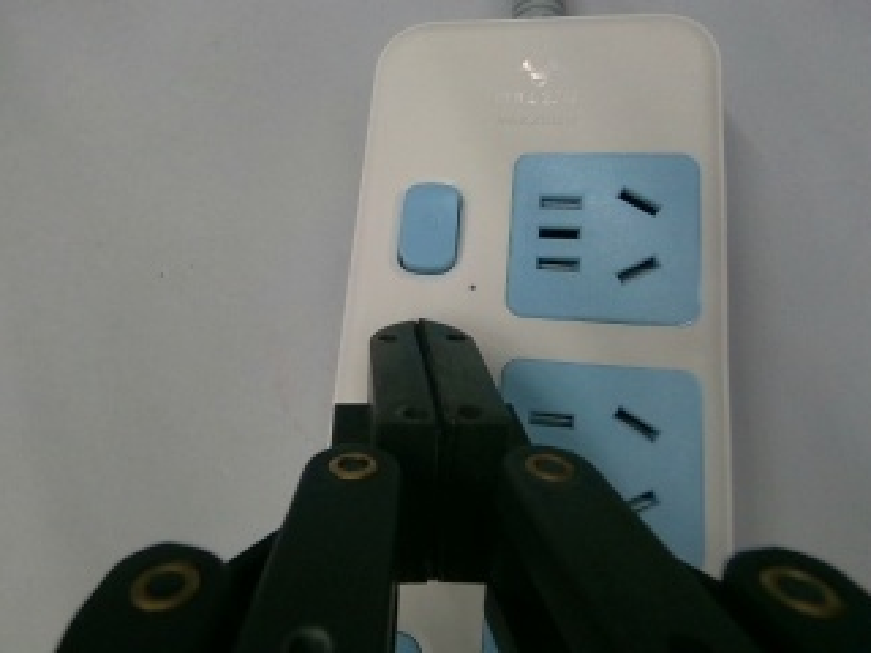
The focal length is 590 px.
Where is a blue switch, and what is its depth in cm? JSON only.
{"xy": [431, 213], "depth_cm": 11.8}
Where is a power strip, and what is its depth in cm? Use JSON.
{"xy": [537, 238], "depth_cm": 11.4}
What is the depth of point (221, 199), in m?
0.16
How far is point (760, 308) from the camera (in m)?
0.13
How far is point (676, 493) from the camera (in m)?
0.10
